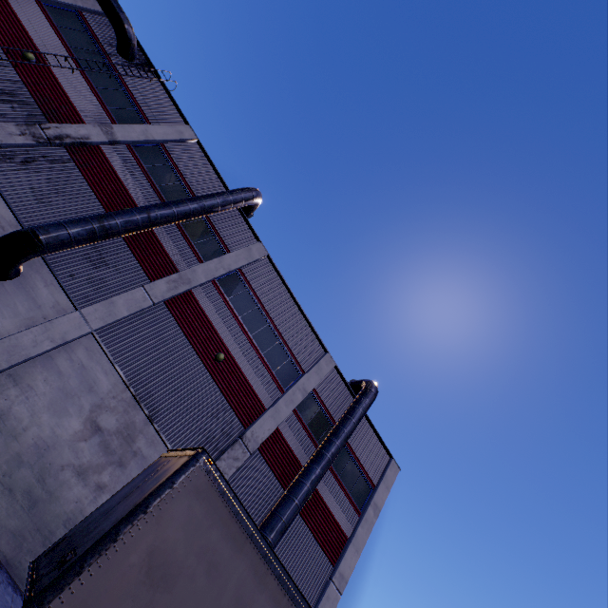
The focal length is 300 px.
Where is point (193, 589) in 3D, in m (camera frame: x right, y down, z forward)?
(-1.82, 4.69, 5.00)

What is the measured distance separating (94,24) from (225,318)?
17.6 metres

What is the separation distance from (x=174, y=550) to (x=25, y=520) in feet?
25.4

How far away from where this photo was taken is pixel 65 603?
13.5 ft

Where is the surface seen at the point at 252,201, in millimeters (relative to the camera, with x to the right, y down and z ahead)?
(-2946, -5811, 17297)

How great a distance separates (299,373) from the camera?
17375 millimetres

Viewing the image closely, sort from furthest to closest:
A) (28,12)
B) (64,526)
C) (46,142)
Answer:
1. (28,12)
2. (46,142)
3. (64,526)

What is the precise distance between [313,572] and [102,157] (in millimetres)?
21665

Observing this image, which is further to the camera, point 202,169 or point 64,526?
point 202,169

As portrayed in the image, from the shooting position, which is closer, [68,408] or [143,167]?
[68,408]

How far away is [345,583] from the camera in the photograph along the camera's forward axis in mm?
14523

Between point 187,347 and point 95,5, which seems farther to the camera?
point 95,5

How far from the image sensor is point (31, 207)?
11.8m

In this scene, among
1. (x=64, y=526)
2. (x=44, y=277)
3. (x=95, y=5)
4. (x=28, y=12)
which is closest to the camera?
(x=64, y=526)

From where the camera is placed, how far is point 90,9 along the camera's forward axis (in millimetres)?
16453

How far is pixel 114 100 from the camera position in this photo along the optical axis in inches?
625

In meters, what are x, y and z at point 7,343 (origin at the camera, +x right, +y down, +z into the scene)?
(-9.72, 1.29, 9.95)

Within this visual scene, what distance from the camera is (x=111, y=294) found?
12586 millimetres

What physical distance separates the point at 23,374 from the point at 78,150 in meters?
9.99

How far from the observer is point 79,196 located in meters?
13.1

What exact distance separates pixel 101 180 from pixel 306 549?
63.9 feet

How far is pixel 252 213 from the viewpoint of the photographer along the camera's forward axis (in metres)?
19.1

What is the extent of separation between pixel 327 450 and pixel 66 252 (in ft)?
46.3
